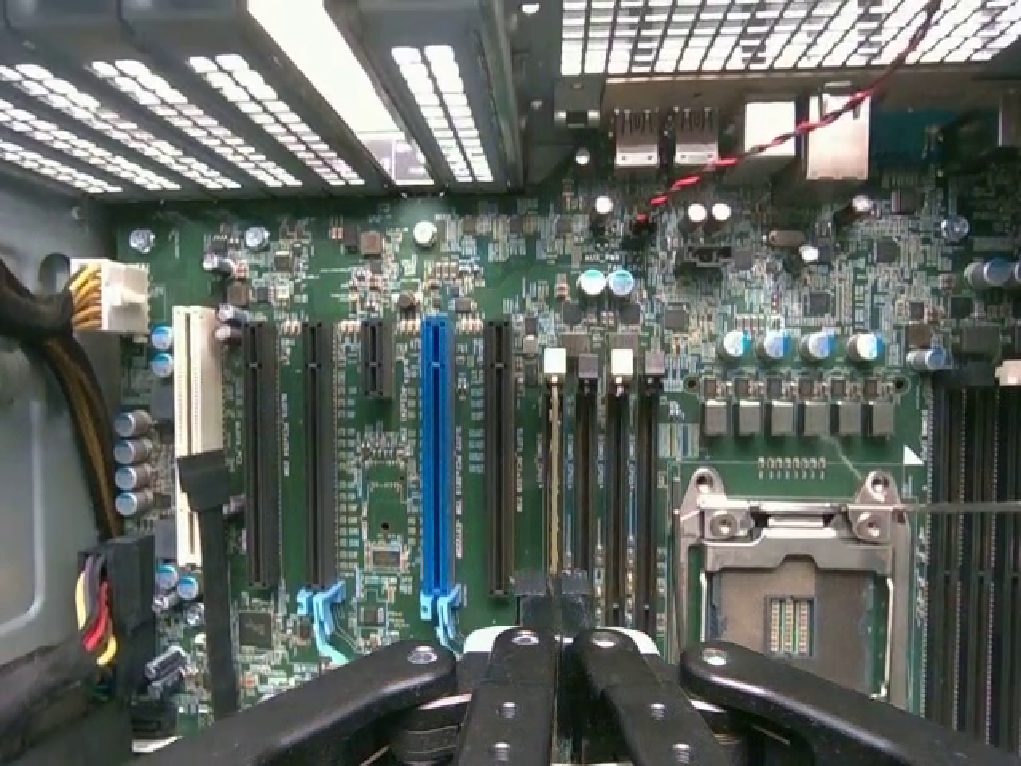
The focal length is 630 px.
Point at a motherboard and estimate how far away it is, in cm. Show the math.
Pixel: (466, 399)
Opposite edges: (125, 457), (932, 432)
Size in the image = √((932 - 125)² + (457 - 432)²) = 807 px
Physical size ≈ 27.2 cm
Depth = focal length · physical size / size in the image = 630 · 27.2 / 807 = 21.2 cm
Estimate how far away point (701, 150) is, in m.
0.19
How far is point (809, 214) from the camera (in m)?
0.20
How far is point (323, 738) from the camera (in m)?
0.08
